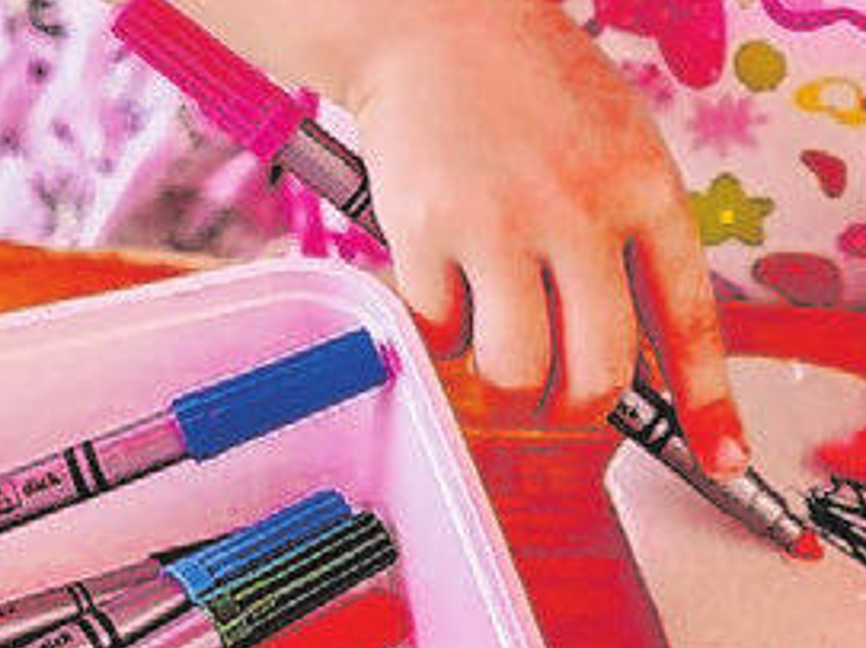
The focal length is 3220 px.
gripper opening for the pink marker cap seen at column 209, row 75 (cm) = 1
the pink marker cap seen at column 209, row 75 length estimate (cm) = 4
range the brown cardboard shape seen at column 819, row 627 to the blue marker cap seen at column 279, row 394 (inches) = 4
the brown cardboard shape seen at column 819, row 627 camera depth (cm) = 58
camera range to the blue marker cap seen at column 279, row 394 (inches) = 22
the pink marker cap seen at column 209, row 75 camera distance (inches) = 21
